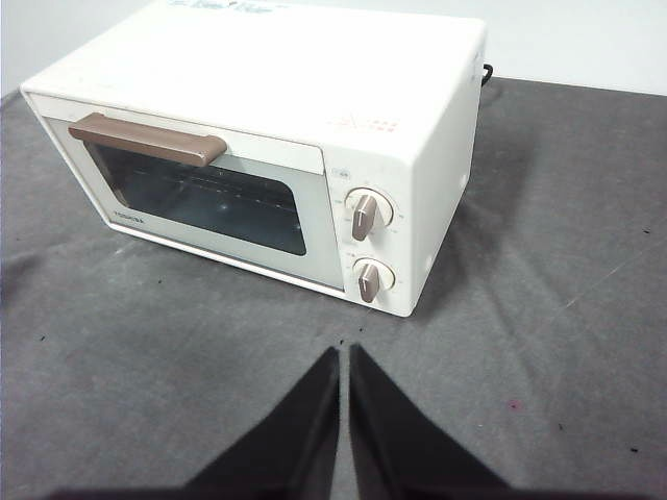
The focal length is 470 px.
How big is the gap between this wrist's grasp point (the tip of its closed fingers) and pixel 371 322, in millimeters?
330

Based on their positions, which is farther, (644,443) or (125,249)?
(125,249)

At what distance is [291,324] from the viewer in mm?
456

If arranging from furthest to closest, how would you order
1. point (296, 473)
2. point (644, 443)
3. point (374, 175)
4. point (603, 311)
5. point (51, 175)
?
1. point (51, 175)
2. point (603, 311)
3. point (644, 443)
4. point (374, 175)
5. point (296, 473)

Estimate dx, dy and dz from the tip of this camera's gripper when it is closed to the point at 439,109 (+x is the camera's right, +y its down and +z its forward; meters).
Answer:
(0.067, -0.126, 0.205)

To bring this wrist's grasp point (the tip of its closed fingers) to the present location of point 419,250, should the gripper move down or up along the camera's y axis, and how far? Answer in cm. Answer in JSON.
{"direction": "up", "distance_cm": 2.8}

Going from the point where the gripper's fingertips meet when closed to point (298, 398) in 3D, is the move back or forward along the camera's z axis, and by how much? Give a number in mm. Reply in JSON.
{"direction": "back", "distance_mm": 31}

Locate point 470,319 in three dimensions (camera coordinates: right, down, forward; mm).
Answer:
(121, 67, 442)

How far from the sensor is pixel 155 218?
502mm

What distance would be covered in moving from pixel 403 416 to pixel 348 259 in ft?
1.009

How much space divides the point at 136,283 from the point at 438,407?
13.32 inches

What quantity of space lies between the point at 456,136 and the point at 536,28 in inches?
15.01

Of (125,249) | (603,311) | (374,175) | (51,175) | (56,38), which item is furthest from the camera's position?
(56,38)

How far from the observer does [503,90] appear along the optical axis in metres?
0.707

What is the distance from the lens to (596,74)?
67.2 centimetres

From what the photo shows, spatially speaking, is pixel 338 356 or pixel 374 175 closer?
pixel 338 356

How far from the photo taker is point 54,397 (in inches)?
16.71

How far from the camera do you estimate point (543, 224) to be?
1.686 feet

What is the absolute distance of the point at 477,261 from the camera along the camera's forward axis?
487 millimetres

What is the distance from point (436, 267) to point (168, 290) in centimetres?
28.3

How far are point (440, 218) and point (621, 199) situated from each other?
248 millimetres

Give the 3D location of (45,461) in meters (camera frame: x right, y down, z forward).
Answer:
(-0.243, 0.175, 0.385)

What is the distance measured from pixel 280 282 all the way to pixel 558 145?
39.6cm

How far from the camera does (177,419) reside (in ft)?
1.317

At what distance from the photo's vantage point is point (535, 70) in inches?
27.66

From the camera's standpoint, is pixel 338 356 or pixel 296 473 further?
pixel 338 356

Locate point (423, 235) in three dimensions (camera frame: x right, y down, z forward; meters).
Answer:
(0.065, -0.010, 0.376)
